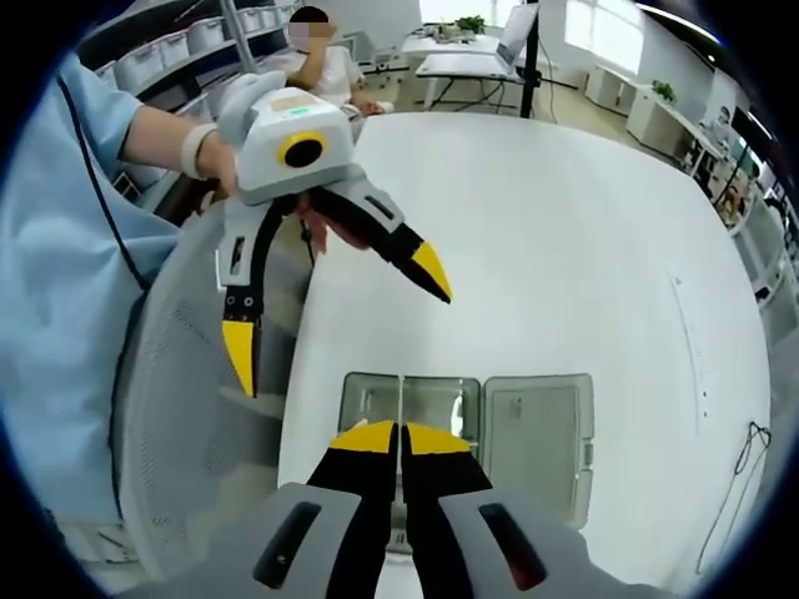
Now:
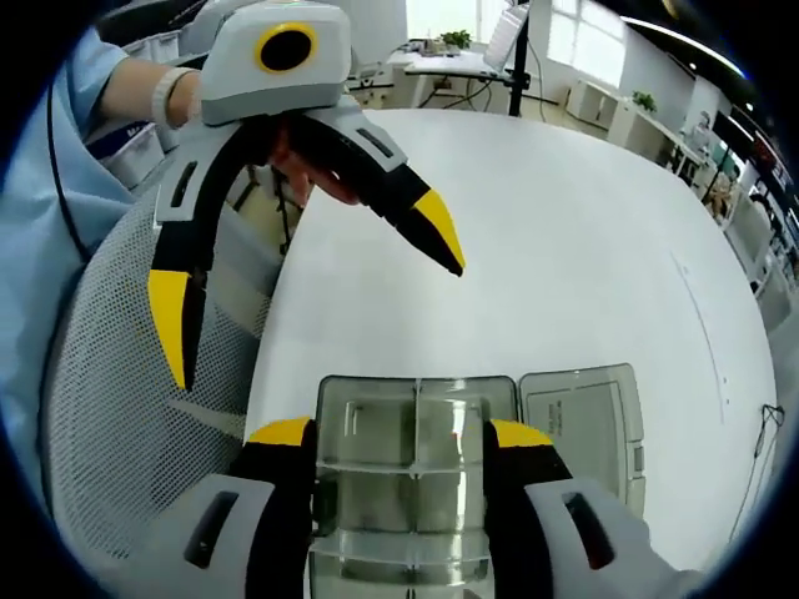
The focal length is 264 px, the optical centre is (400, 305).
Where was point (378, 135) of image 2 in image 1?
[382, 200]
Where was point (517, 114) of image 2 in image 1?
[529, 113]
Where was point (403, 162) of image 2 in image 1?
[402, 222]
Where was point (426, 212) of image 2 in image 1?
[421, 262]
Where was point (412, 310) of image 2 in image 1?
[415, 320]
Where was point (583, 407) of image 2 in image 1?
[542, 406]
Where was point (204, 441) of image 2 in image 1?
[249, 421]
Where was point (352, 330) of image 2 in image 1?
[369, 335]
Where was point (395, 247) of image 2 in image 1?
hidden
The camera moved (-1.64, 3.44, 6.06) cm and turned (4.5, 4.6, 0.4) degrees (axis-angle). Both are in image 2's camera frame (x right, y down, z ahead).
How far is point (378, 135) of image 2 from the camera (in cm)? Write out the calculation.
Match in image 1: (382, 200)
Lens distortion: too large to triangulate
Depth ~ 12.7 cm
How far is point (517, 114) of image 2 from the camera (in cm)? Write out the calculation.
Match in image 1: (529, 113)
Lens distortion: too large to triangulate
Depth ~ 63.3 cm
